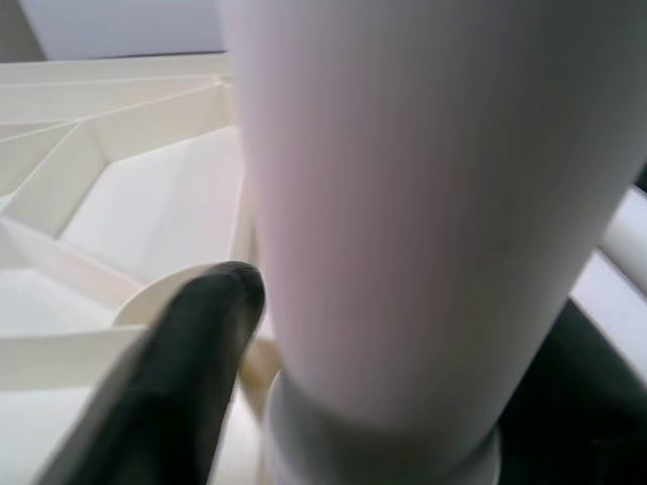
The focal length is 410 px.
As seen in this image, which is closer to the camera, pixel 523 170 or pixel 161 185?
pixel 523 170

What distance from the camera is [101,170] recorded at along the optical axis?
0.307 metres

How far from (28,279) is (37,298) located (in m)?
0.023

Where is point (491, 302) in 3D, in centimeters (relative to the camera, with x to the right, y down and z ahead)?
(2.0, 0.8, 5.0)

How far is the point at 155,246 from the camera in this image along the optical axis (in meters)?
0.236

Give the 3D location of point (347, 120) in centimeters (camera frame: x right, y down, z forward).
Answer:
(0.2, -1.2, 4.2)

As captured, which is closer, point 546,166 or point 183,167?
point 546,166

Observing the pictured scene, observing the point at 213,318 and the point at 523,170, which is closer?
the point at 523,170

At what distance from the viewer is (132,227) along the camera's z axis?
251 mm

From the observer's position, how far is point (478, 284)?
48 mm

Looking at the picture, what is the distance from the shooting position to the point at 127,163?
31.4cm

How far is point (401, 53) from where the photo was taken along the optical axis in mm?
37

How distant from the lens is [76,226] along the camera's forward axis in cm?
25.4

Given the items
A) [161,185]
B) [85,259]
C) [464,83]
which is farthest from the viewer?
[161,185]

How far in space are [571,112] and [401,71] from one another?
0.016 metres

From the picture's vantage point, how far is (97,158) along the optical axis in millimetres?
304

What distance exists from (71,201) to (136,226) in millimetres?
61

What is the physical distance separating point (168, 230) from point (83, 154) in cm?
10.7

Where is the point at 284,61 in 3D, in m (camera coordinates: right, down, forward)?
(-0.004, -0.019, 0.044)

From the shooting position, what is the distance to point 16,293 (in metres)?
0.206

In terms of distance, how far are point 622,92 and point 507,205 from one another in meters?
0.014

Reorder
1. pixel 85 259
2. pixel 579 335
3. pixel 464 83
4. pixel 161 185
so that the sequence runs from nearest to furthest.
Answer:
pixel 464 83 < pixel 579 335 < pixel 85 259 < pixel 161 185

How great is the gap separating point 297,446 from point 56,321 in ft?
0.560
